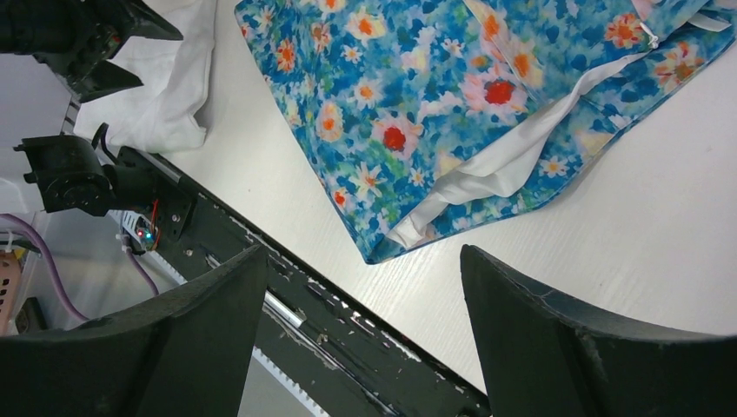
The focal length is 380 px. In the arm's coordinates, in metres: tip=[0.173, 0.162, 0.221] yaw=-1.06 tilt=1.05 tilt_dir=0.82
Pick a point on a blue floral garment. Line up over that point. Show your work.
Blue floral garment: pixel (405, 80)
Where the gripper would land: (477, 245)
Error right in the image ≈ -0.049 m
Error up in the image ≈ 0.147 m
Image right, in the arm's axes = (cos(yaw), sin(yaw)) = (cos(-1.06), sin(-1.06)) = (0.489, -0.872)
Image up, in the arm's axes = (-sin(yaw), cos(yaw)) = (0.872, 0.489)
Move = error right × image right + error up × image up = -0.049 × (0.489, -0.872) + 0.147 × (0.872, 0.489) = (0.104, 0.115) m
Target = tip + move = (0.173, 0.162) + (0.104, 0.115) = (0.277, 0.277) m
Distance to move = √(0.104² + 0.115²) = 0.155 m
Lined up to begin with (within 0.02 m)? 0.155 ≥ 0.02, so no
